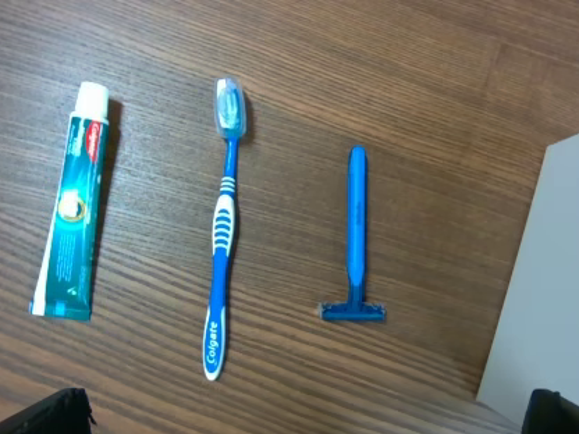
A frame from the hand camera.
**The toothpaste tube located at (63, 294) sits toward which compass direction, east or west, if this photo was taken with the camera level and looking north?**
West

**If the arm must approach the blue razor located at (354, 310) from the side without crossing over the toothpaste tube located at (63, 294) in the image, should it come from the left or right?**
Right

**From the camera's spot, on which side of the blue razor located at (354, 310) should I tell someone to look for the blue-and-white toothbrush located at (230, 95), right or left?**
Left

